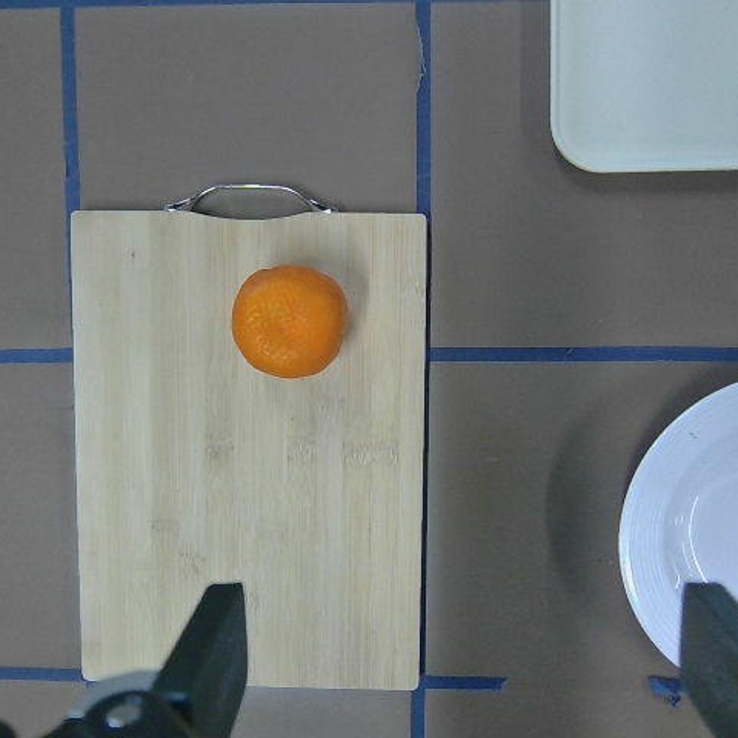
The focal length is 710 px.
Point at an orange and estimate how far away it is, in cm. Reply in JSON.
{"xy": [289, 308], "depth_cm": 41.4}
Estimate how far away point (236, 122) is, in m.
0.484
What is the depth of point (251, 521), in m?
0.497
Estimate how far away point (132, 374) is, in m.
0.489
